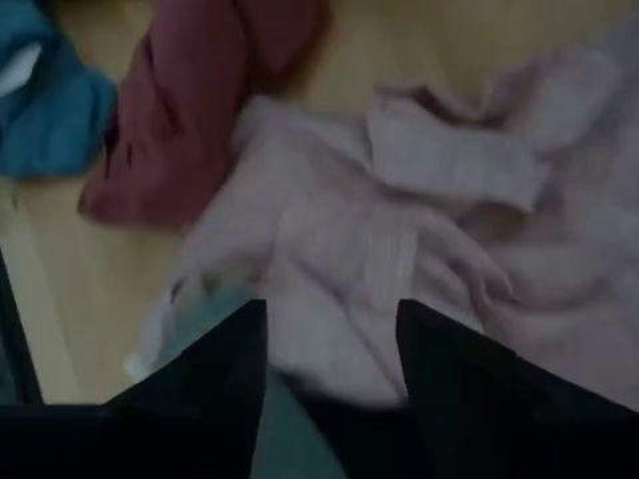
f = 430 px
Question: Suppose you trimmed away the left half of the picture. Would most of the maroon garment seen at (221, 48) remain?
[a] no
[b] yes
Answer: a

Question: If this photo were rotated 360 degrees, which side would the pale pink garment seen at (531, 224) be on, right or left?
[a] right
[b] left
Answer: a

